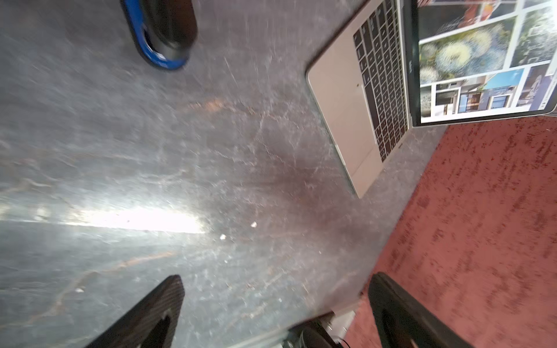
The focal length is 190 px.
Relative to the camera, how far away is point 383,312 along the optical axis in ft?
0.278

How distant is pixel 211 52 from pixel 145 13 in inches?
3.02

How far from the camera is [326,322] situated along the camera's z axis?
569 mm

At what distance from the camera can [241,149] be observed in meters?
0.237

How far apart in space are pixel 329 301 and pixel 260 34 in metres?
0.643

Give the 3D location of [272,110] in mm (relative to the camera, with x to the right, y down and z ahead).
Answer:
(-6, -72, 243)

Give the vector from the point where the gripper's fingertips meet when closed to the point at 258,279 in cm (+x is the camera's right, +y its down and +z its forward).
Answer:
(-3.3, 12.7, 24.9)

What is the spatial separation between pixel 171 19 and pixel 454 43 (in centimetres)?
42.5

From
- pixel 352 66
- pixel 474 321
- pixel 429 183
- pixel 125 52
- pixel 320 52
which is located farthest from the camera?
pixel 429 183

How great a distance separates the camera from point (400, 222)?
2.353 feet

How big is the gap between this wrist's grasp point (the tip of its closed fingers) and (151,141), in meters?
0.165

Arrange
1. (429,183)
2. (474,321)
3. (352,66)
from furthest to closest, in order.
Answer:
(429,183) > (474,321) > (352,66)

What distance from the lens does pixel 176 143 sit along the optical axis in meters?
0.195

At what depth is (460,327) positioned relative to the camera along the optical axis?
55.6 centimetres

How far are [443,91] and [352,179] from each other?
239 millimetres

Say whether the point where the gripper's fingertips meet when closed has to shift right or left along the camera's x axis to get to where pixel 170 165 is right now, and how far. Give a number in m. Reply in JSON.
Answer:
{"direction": "left", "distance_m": 0.108}

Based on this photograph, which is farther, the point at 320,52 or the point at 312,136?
the point at 312,136

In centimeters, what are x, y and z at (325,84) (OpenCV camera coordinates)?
(6.7, -11.3, 26.8)

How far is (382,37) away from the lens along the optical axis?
0.303 m

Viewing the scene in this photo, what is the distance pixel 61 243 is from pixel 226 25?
0.768ft

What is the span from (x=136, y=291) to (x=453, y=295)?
0.802 meters

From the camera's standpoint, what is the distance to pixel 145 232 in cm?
20.7

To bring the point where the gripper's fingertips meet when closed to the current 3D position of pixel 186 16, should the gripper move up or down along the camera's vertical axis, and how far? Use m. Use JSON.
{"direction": "up", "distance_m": 0.140}

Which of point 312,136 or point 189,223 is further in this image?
point 312,136

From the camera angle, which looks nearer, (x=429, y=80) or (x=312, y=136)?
(x=312, y=136)

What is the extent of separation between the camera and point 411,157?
1.839ft

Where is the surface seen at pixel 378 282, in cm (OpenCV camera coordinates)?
(4.6, 4.7, 8.9)
